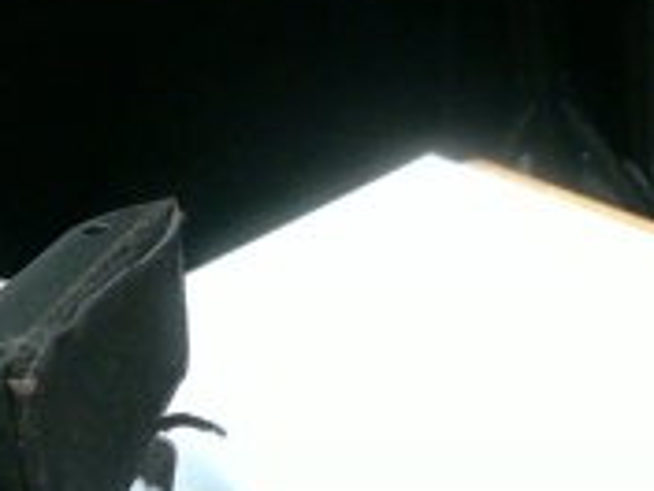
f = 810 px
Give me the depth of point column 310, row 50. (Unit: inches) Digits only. 56.4
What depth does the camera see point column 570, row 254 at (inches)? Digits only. 23.9
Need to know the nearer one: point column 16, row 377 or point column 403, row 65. point column 16, row 377
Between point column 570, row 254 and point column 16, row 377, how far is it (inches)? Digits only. 22.9
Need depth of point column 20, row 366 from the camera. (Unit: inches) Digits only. 2.6
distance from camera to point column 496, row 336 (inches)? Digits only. 21.5
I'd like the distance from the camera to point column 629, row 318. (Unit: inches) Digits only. 20.8
